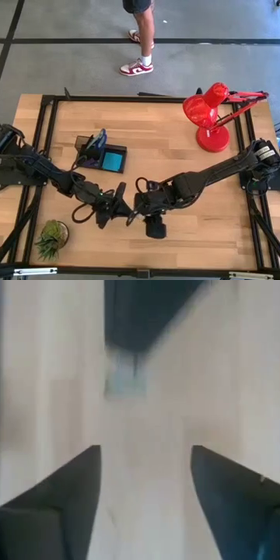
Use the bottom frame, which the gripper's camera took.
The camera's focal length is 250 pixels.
Looking at the image, how far left or right of the fingertips is the block at [124, 381]? [cm]
Answer: Just about 1.0 cm left.
How much approach distance remains between the fingertips and the block at [124, 381]? [cm]
Answer: 13.9 cm along the approach axis.
In the camera on the hand, the block at [124, 381] is how much up or down from the gripper center line? [cm]
Answer: 0.5 cm up in the tool frame.
